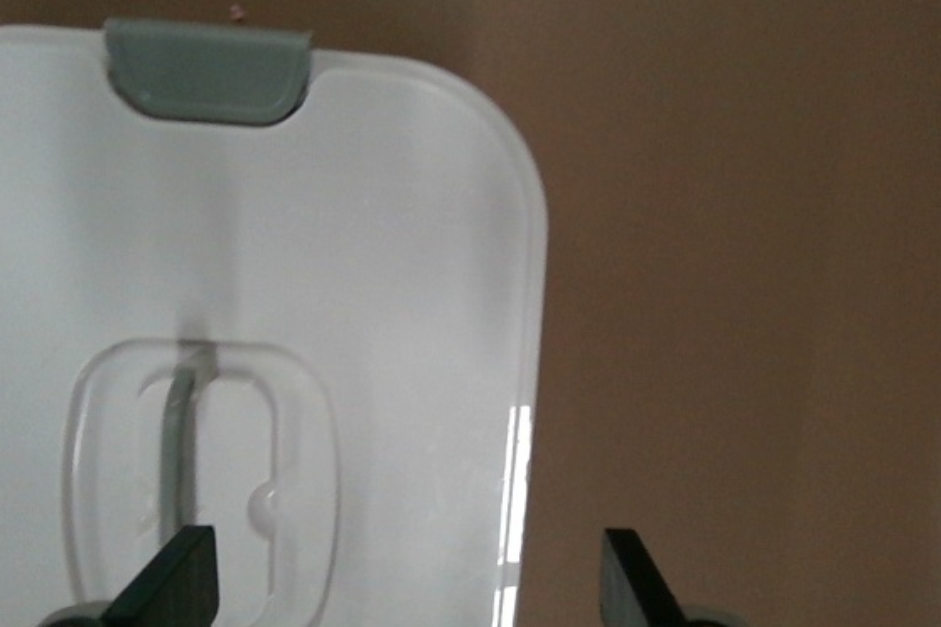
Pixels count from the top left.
Compute the distance along the gripper's forward axis from the finger tips to the recessed handle located at (184, 428). 66 millimetres
Quick one: lateral offset from the jaws to the recessed handle located at (184, 428)? Left: 83 millimetres
As the gripper's camera sees it, which way, up or down, to aim at the recessed handle located at (184, 428)? Up
